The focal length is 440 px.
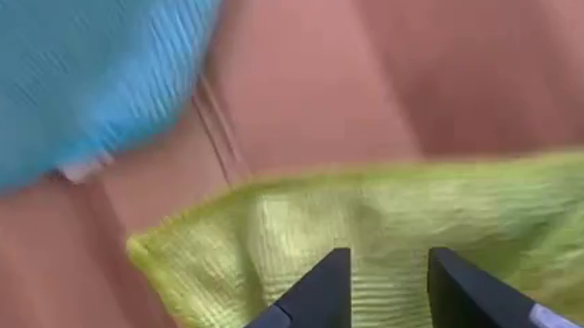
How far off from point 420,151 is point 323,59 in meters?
0.034

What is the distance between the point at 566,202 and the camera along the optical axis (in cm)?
9.8

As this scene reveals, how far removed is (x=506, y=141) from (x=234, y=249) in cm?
7.8

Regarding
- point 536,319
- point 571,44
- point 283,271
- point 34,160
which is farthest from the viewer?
point 34,160

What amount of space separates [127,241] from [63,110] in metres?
0.042

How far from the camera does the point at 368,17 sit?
0.110 metres

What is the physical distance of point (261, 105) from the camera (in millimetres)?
121

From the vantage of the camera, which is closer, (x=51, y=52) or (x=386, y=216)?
(x=386, y=216)

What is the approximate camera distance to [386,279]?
0.372 ft

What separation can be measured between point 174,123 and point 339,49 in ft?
0.164

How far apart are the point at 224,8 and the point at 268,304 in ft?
0.261

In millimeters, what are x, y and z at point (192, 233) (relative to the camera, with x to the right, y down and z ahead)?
(-28, 20, 129)

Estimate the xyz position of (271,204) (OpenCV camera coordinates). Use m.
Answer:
(-0.005, 0.011, 0.122)

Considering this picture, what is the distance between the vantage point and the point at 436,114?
4.26 inches

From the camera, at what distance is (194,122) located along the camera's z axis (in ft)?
0.415

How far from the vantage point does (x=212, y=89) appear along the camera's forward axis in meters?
0.124

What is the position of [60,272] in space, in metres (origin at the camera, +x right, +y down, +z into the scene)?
(-0.071, 0.034, 0.145)

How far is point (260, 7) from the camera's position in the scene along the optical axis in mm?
118

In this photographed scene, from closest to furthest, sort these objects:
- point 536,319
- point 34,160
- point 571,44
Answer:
point 536,319, point 571,44, point 34,160

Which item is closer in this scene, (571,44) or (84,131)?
(571,44)

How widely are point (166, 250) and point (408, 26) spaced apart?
0.090 m

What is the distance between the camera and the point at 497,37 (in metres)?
0.102

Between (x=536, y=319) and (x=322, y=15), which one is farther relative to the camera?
(x=322, y=15)
